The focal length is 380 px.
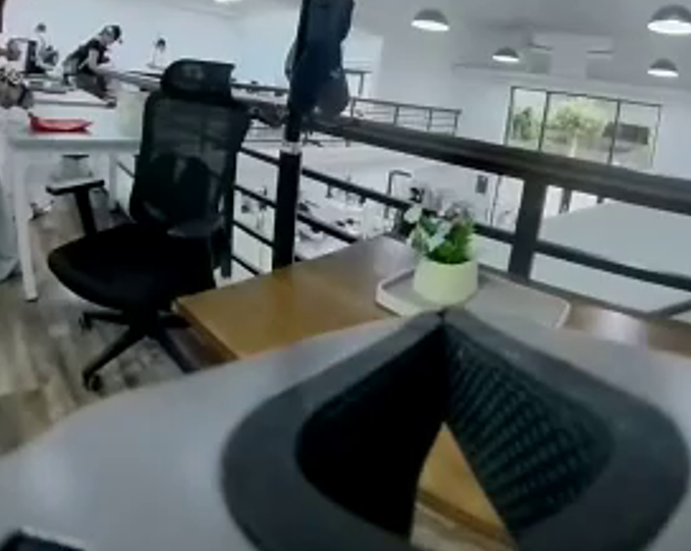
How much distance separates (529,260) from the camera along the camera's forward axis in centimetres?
92.1

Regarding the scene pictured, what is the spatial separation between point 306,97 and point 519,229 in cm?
61.4

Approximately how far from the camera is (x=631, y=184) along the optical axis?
2.229ft

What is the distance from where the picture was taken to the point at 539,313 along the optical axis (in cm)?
68.3

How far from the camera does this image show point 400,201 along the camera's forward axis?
1156 millimetres

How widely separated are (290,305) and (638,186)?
0.75 meters

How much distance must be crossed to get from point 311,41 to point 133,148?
1.36 metres

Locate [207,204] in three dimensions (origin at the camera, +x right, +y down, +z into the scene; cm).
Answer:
(-54.5, -25.3, 150.3)

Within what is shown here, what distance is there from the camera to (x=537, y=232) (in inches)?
34.96

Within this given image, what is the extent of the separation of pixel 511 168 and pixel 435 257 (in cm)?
35.9

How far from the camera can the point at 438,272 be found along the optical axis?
69.7cm

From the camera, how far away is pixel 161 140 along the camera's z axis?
1495 mm

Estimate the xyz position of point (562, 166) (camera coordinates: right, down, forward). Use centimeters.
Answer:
(50.2, -22.8, 77.5)

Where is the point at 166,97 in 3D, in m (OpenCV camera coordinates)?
(-0.776, -0.675, 1.452)

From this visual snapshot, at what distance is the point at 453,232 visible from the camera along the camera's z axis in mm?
682

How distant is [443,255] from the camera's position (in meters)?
0.69
